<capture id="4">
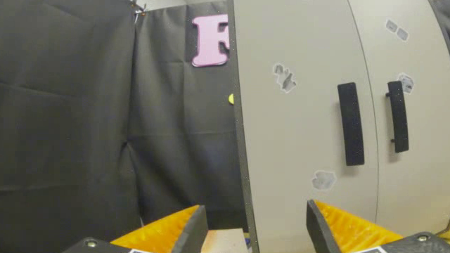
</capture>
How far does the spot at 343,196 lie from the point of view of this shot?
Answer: 41.2 cm
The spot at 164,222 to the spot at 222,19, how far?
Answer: 126.2 cm
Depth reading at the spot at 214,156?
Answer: 101.2 cm
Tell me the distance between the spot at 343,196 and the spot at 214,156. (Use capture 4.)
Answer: 66.8 cm
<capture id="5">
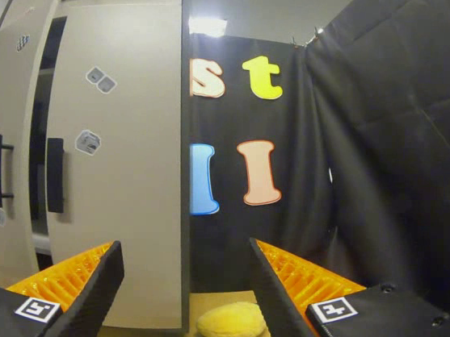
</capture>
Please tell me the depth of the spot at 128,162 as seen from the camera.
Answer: 41.9 cm
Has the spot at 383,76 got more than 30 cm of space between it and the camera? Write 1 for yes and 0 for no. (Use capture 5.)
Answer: 1
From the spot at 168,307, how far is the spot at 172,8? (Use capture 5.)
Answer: 70.2 cm
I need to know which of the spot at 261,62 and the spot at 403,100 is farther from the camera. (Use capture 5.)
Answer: the spot at 261,62
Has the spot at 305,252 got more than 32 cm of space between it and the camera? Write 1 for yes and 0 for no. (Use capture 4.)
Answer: 1
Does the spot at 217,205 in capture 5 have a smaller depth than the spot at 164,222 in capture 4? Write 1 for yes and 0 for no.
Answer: 0
